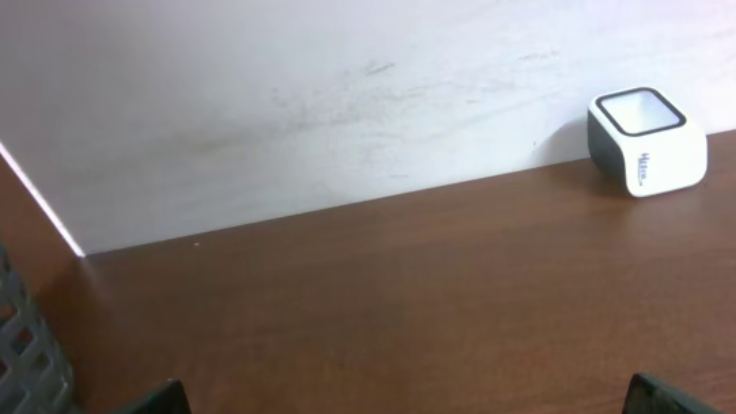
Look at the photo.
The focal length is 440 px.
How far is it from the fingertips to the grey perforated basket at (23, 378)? About 331 mm from the grey perforated basket at (23, 378).
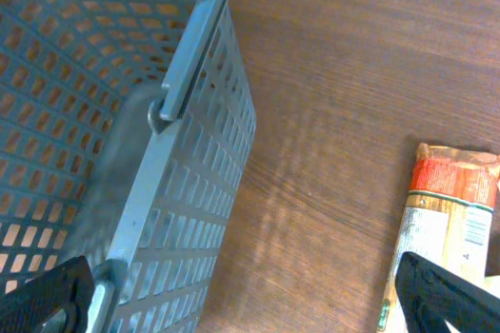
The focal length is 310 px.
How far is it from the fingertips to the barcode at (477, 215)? About 344 mm from the barcode at (477, 215).
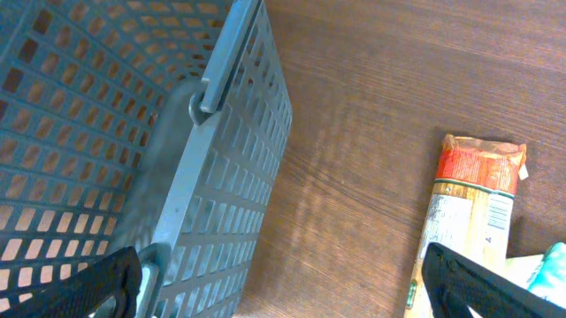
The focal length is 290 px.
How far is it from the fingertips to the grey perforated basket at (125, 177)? About 427 mm from the grey perforated basket at (125, 177).
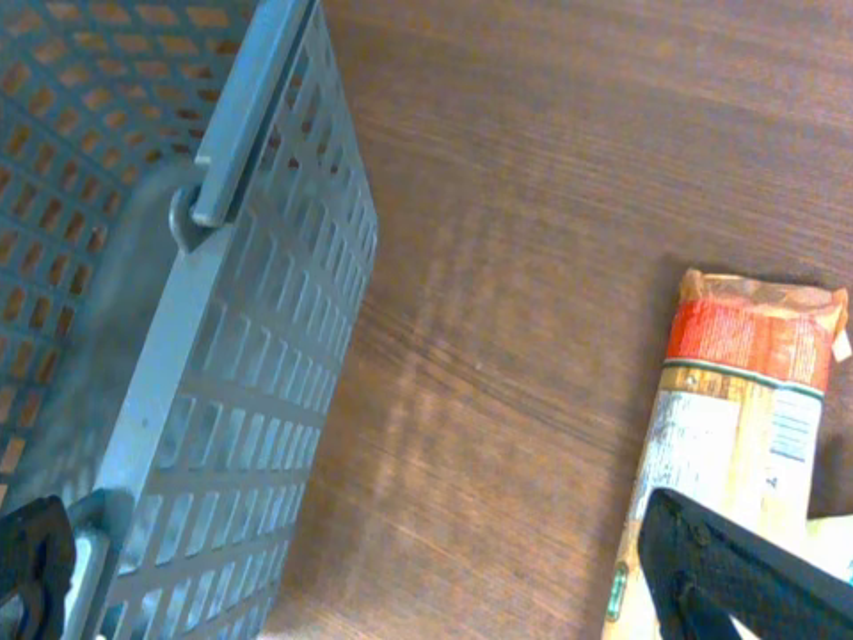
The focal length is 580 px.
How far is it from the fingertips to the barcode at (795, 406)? About 342 mm from the barcode at (795, 406).
